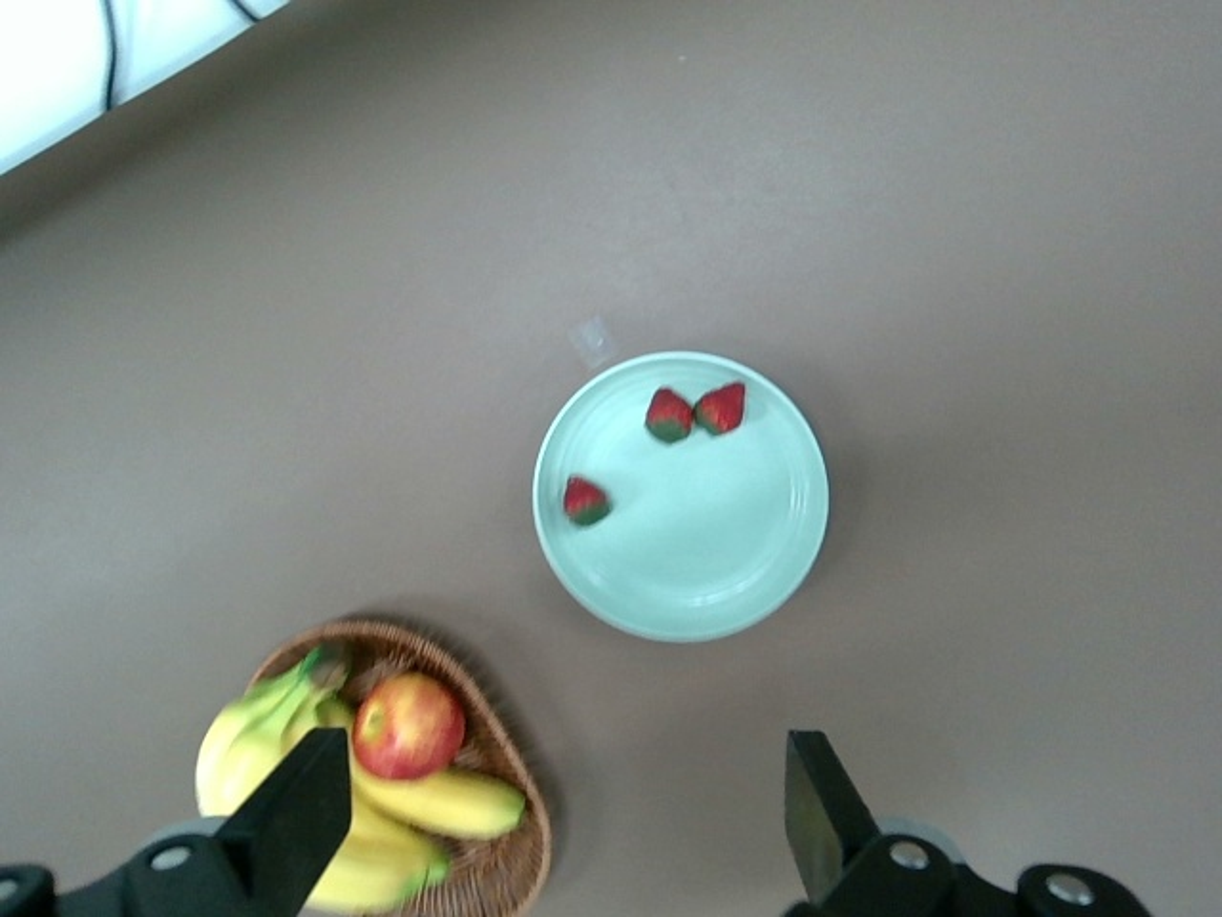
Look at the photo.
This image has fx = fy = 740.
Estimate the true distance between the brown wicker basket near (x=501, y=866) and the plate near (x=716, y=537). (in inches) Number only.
12.6
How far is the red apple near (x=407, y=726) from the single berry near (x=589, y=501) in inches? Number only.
7.9
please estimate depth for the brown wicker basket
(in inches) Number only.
23.1
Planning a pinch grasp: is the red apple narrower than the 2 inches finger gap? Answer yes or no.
no
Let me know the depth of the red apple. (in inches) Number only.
20.1
